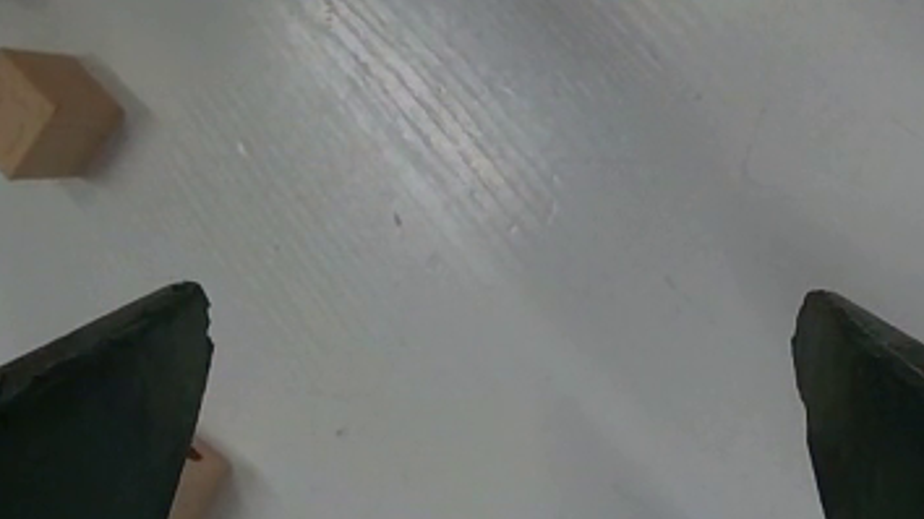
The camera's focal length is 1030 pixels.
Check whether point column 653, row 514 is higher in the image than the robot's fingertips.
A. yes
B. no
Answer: B
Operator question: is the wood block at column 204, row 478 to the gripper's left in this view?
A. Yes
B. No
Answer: A
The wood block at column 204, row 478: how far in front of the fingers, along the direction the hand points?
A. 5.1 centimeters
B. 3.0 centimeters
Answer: A
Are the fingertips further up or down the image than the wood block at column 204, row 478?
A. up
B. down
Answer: A
